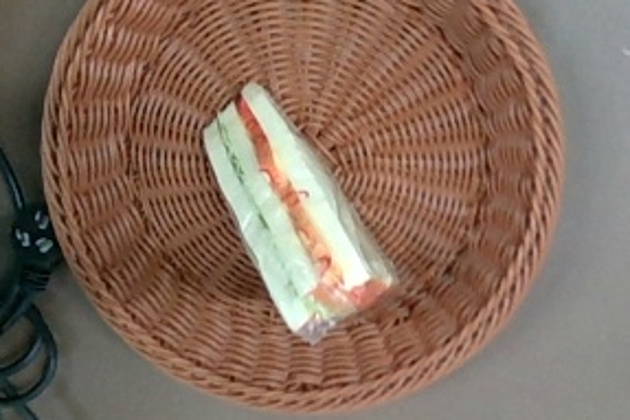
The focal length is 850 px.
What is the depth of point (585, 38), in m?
0.506
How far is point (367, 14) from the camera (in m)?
0.490
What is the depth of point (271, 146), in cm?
46.4
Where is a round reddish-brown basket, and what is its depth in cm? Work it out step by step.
Location: (385, 40)
Endpoints: (45, 151), (563, 151)
Apparent size = 563 - 45 = 518 px
Actual size ≈ 29.0 cm
Distance = focal length * actual size / apparent size = 850 * 29.0 / 518 = 47.6 cm
